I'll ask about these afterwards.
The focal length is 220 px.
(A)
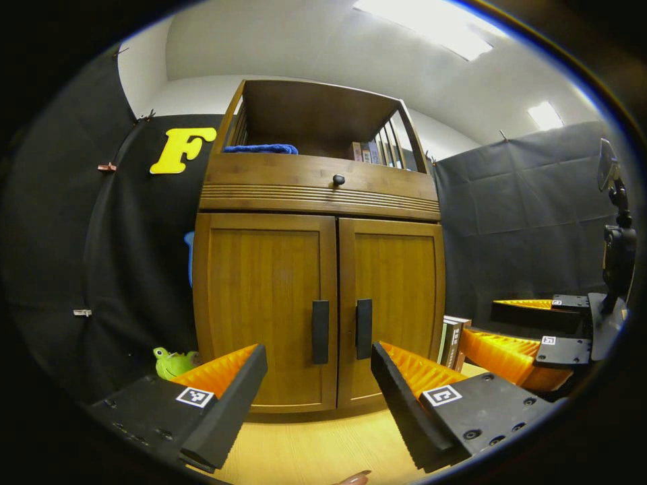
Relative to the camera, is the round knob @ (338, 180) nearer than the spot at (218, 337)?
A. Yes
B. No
B.
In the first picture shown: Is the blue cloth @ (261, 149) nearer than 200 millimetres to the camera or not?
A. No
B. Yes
A.
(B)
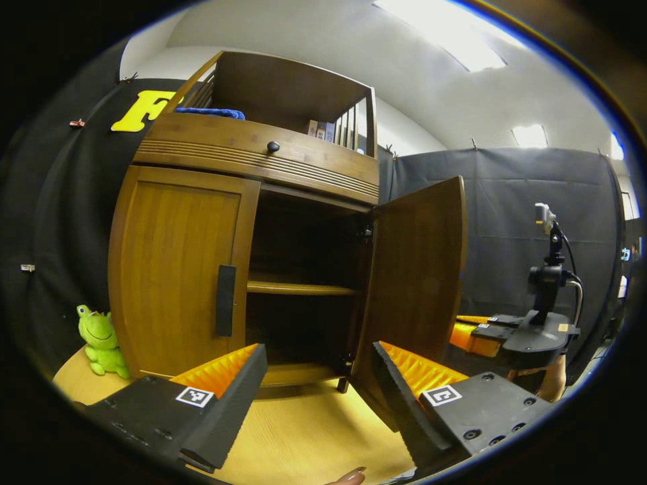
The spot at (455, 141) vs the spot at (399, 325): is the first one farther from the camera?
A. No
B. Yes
B.
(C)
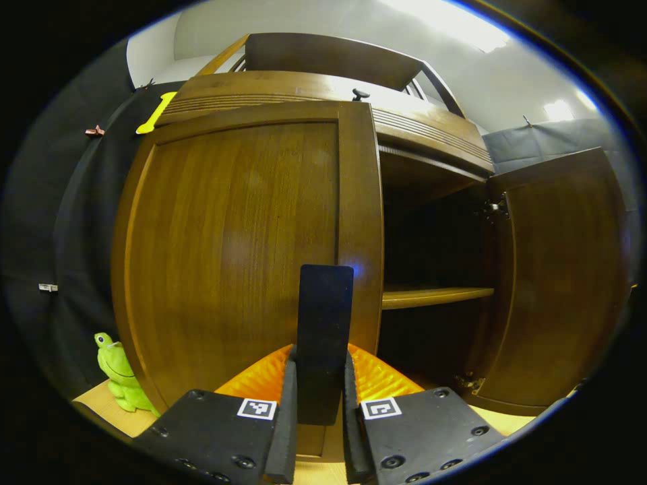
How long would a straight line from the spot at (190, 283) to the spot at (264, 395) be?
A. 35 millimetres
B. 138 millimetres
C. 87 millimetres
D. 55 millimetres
B.
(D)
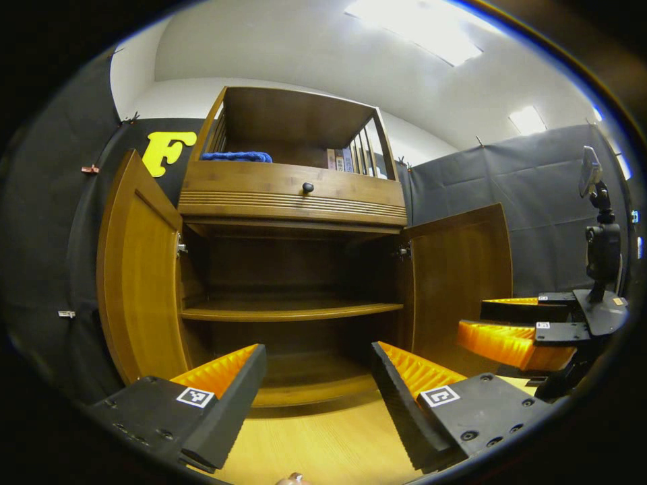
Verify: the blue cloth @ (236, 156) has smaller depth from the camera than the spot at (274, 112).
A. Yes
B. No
A.
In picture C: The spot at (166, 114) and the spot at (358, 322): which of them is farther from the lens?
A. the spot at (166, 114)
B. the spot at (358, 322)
A.
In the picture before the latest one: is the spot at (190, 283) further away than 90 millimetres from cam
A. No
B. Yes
B.
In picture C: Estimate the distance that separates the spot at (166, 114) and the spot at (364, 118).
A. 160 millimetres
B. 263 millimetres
B.
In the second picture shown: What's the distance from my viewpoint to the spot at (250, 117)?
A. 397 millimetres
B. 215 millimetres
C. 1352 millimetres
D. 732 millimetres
D.
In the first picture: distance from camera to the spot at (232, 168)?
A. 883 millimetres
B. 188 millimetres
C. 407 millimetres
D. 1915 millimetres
C.
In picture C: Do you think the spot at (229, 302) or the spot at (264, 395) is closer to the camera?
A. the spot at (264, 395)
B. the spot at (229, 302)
A.
